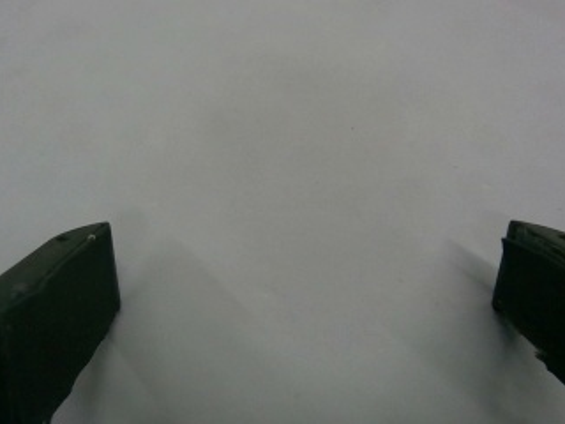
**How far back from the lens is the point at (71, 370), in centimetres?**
6.7cm.

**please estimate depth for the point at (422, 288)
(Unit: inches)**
3.9in.

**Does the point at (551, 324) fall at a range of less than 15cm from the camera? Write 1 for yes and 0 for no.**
1

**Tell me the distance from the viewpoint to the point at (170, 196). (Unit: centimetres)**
10.8cm.

